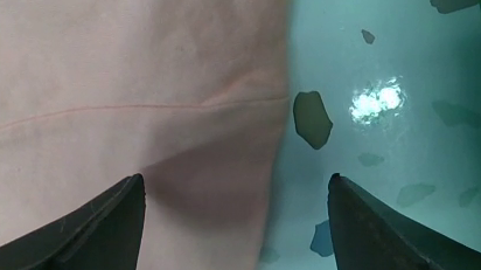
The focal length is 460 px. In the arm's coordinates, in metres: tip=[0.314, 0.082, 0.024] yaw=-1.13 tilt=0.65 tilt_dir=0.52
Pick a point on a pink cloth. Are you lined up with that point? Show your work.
Pink cloth: pixel (72, 8)
Going straight down, the gripper lands at: (237, 175)
Gap right in the picture ~ -0.054 m
Gap up in the picture ~ 0.057 m
Picture right, in the arm's axes = (cos(yaw), sin(yaw)) = (cos(-1.13), sin(-1.13)) = (0.427, -0.904)
Picture up, in the arm's axes = (-sin(yaw), cos(yaw)) = (0.904, 0.427)
Move = gap right * picture right + gap up * picture up = -0.054 * (0.427, -0.904) + 0.057 * (0.904, 0.427) = (0.028, 0.073) m
Goal = tip + move = (0.314, 0.082) + (0.028, 0.073) = (0.342, 0.155) m
Length of the move = sqrt(0.028**2 + 0.073**2) = 0.078 m
Lined up (within 0.02 m)? 0.078 >= 0.02, so no
